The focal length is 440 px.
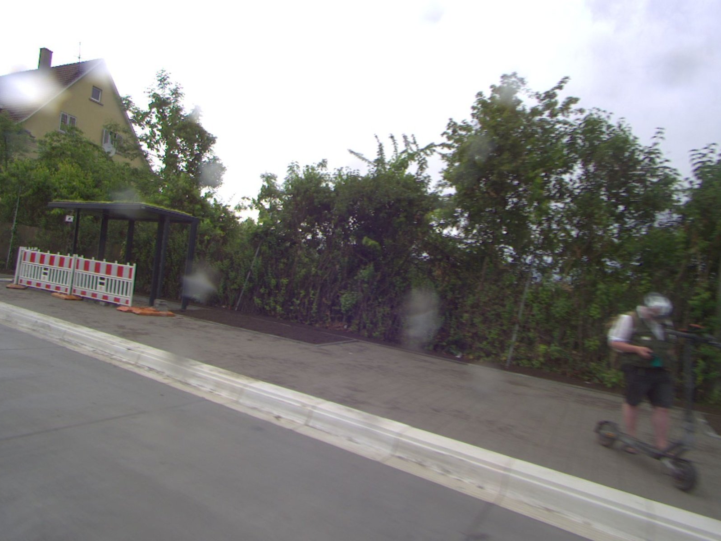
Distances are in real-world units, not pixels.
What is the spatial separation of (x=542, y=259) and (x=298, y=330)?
5538 mm

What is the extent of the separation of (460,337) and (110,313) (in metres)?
7.80

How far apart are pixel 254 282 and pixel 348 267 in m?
3.00

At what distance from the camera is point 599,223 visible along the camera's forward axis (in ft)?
28.2

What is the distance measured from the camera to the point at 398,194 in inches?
439

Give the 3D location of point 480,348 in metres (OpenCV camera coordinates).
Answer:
(2.52, 1.59, 9.47)

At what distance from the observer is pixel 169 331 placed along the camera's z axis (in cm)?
829

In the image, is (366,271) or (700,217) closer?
(700,217)

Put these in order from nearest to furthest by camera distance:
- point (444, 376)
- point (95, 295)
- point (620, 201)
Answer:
point (444, 376) < point (620, 201) < point (95, 295)

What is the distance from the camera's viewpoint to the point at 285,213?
13316 mm

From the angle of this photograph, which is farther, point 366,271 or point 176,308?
point 176,308

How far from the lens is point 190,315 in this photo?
1064 centimetres

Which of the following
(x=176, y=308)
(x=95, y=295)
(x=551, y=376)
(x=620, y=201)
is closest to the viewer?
(x=551, y=376)

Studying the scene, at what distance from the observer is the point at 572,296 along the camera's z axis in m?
10.6

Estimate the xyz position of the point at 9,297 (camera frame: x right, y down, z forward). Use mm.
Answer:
(-8268, 605, 10055)

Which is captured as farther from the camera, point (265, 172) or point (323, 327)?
point (265, 172)

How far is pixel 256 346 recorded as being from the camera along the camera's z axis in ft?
25.9

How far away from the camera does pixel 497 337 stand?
30.5 feet

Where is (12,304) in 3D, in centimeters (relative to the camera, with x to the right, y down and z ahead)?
(-727, 69, 891)

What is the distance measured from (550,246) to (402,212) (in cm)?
460

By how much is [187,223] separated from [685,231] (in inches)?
446

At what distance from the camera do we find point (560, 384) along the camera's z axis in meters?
8.07

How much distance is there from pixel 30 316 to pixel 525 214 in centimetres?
977
